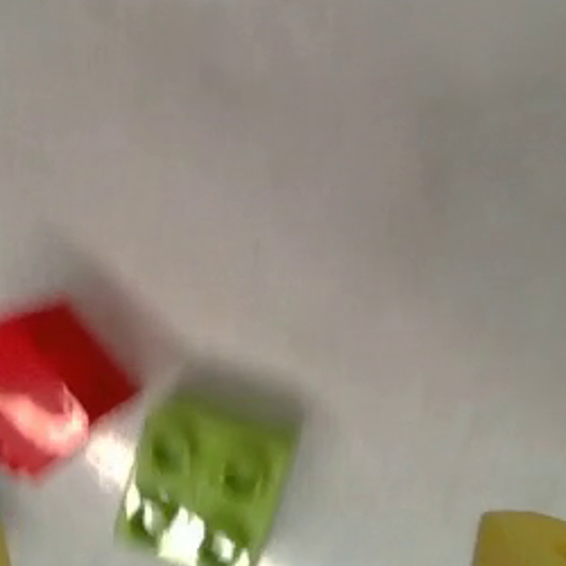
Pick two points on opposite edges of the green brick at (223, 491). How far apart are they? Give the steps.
Physical size ≈ 3.2 cm
Edges: (134, 462), (278, 510)
Size in pixels = sqrt((278 - 134)^2 + (510 - 462)^2) = 152 px
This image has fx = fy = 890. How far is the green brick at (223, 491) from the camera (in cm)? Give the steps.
Distance from the camera = focal length * physical size / size in pixels = 890 * 3.2 / 152 = 18.7 cm
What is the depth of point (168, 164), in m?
0.208
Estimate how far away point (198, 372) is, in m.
0.207
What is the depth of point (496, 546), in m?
0.085
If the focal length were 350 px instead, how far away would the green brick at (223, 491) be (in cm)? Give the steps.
Distance from the camera = focal length * physical size / size in pixels = 350 * 3.2 / 152 = 7.4 cm
